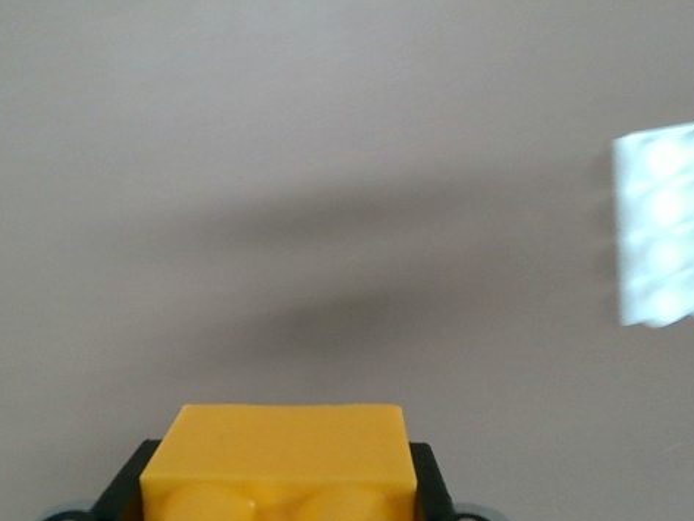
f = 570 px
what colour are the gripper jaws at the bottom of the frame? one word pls Black
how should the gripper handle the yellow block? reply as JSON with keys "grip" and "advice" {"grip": "opposite flat sides", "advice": "hold it firmly and keep it level so it doesn't twist in the jaws"}
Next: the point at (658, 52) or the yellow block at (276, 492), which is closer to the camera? The yellow block at (276, 492), by the look of it.
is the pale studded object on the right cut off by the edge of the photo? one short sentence Yes, it runs off the right edge.
